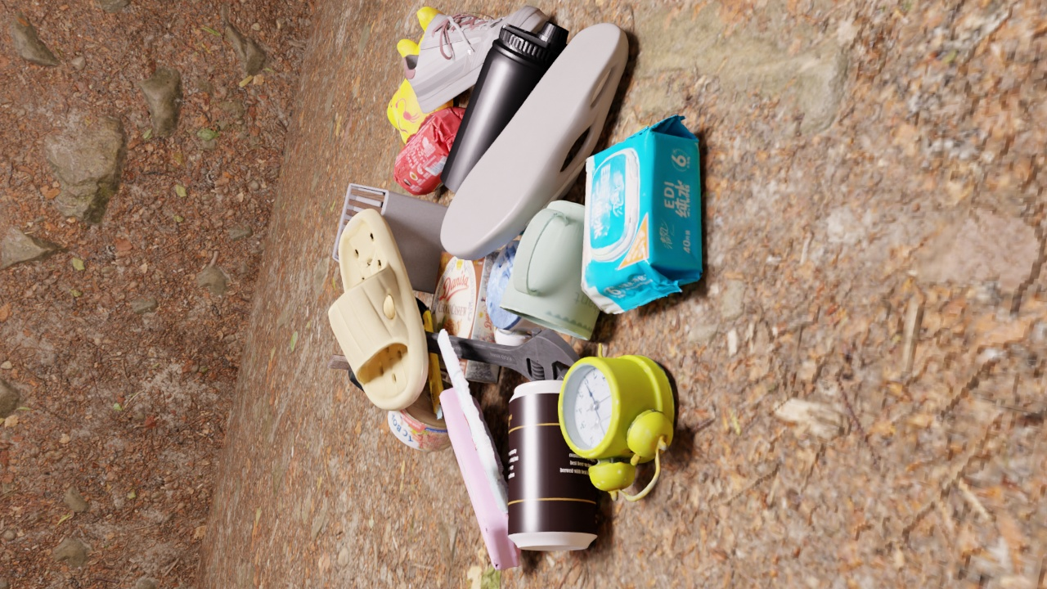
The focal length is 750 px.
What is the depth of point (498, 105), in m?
0.775
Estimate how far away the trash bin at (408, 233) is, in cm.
104.1
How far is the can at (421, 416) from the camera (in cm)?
86.0
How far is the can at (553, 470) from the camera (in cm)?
61.7
